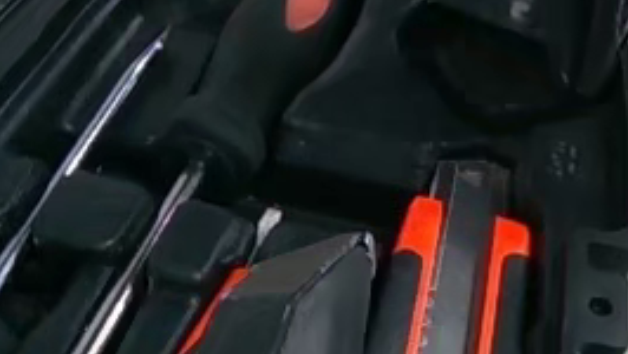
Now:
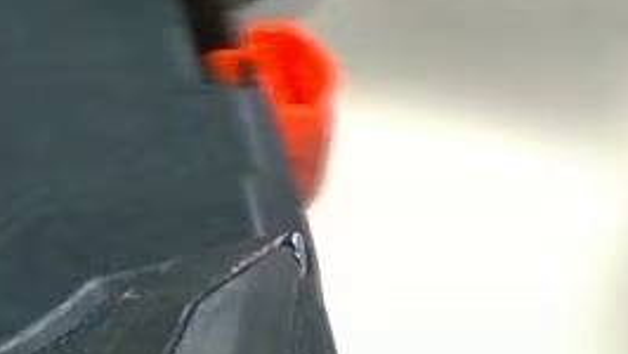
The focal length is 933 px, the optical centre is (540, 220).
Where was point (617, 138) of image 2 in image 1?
out of view
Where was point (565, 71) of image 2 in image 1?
out of view
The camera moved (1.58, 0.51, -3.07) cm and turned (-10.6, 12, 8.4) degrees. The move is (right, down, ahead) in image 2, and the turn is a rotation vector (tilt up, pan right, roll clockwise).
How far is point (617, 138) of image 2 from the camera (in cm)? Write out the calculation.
In image 1: out of view, so can't triangulate
Depth by eye ≈ 26.9 cm
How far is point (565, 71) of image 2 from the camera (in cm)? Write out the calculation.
In image 1: out of view, so can't triangulate
Depth by eye ≈ 27.9 cm
